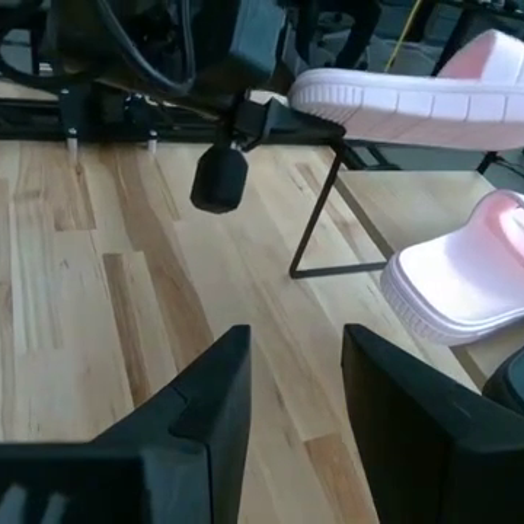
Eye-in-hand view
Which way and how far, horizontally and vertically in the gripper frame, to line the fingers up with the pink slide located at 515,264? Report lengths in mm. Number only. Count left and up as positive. (-190, -74)
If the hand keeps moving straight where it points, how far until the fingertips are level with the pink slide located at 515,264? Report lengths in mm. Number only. 250
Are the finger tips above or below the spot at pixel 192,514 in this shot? above
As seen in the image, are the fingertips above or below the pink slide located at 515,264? below
